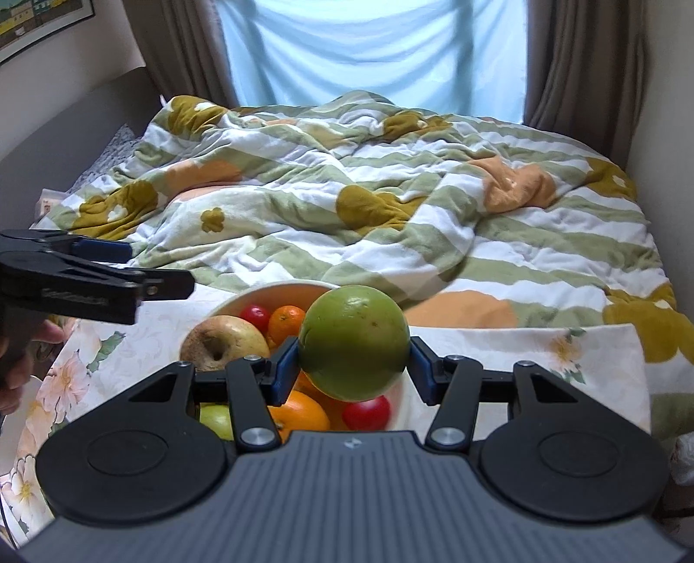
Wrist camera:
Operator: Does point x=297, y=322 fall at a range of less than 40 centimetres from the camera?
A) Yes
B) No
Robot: A
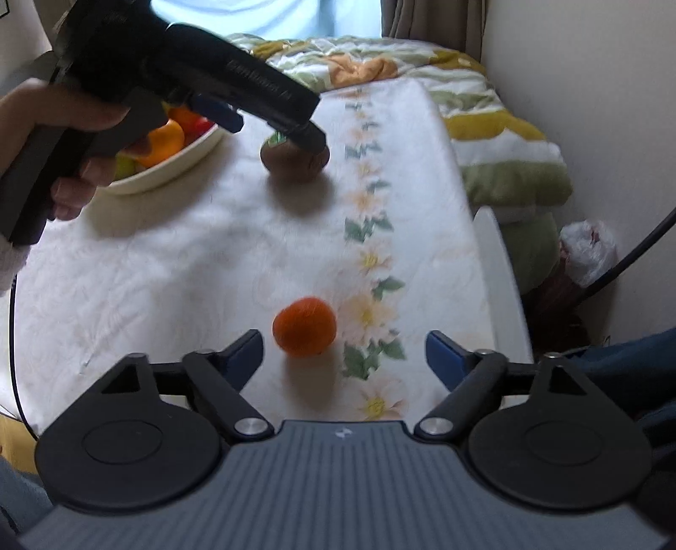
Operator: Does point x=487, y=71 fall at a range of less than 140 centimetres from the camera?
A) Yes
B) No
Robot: A
